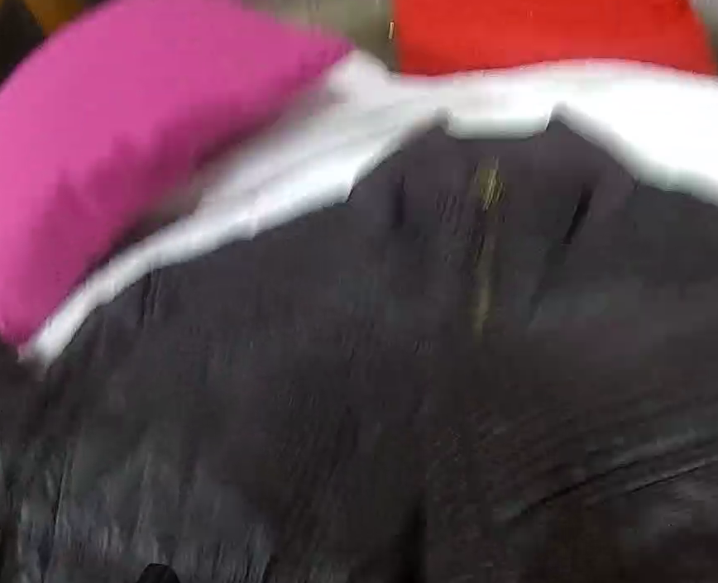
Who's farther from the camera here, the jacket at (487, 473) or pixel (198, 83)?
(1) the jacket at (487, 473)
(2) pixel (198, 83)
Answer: 2
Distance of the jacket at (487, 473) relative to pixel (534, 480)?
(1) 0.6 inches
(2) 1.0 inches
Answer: 1
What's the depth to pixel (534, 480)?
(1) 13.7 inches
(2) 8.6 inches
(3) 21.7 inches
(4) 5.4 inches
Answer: 4
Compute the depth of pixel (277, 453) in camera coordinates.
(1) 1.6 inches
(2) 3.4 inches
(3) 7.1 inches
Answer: 3
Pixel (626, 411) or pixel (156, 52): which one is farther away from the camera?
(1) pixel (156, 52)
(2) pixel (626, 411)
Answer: 1
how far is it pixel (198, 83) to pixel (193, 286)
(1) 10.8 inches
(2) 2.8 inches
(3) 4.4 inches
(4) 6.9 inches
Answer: 4
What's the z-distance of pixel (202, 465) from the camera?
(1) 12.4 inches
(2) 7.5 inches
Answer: 2
